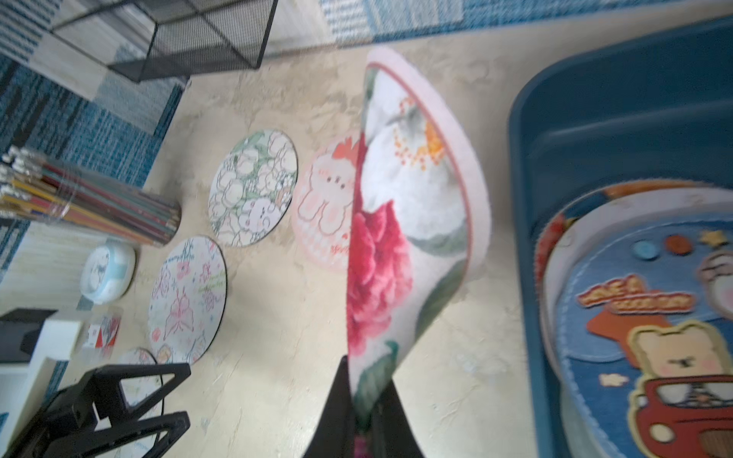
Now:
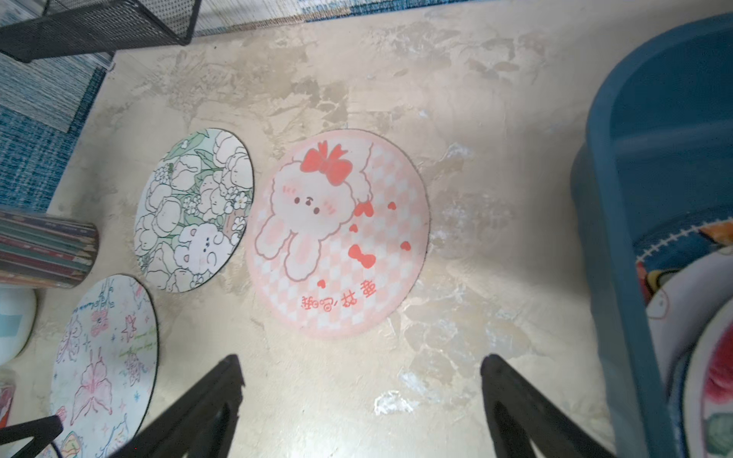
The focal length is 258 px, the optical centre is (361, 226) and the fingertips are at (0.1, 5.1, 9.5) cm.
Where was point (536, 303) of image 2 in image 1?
[492, 243]
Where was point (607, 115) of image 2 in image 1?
[519, 115]
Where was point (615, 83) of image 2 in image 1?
[526, 94]
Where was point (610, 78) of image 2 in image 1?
[524, 91]
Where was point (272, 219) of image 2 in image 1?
[310, 193]
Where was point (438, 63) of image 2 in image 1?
[434, 79]
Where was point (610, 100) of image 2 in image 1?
[522, 105]
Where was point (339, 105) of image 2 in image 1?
[362, 111]
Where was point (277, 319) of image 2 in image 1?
[313, 262]
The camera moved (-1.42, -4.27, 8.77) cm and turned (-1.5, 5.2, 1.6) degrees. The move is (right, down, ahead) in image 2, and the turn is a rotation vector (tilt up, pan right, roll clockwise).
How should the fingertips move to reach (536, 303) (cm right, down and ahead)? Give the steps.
In image 1: (492, 243)
Lens distortion: small
Without the rotation = (492, 243) rotated by (1.5, -5.2, -1.6) degrees = (464, 232)
Shift in x = 464 - 536 = -72 px
Pixels from centre = 464 - 361 = 103 px
Depth = (focal length * move right - pixels from centre * move ahead) / shift = (258 * (-1.42) - 103 * 8.77) / (-72) = (-366.36 - 903.31) / (-72) = -1269.67 / (-72) = 17.6 cm
Right of the camera ≈ 12.0 cm
Down from the camera ≈ 4.9 cm
Offset = (right, down, depth) - fingertips = (12.0, 4.9, 17.6) - (0.1, 5.1, 9.5) = (11.9, -0.2, 8.1) cm
Is that point where the fingertips would close? no
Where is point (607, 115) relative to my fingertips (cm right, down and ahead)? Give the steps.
In image 1: (519, 115)
Lens distortion: small
Without the rotation = (519, 115) rotated by (1.5, -5.2, -1.6) degrees = (487, 109)
Shift in x = 487 - 607 = -120 px
Pixels from centre = 487 - 361 = 126 px
Depth = (focal length * move right - pixels from centre * move ahead) / shift = (258 * (-1.42) - 126 * 8.77) / (-120) = (-366.36 - 1105.02) / (-120) = -1471.38 / (-120) = 12.3 cm
Right of the camera ≈ 11.8 cm
Down from the camera ≈ -5.0 cm
Offset = (right, down, depth) - fingertips = (11.8, -5.0, 12.3) - (0.1, 5.1, 9.5) = (11.7, -10.1, 2.8) cm
Is that point where the fingertips would close? no
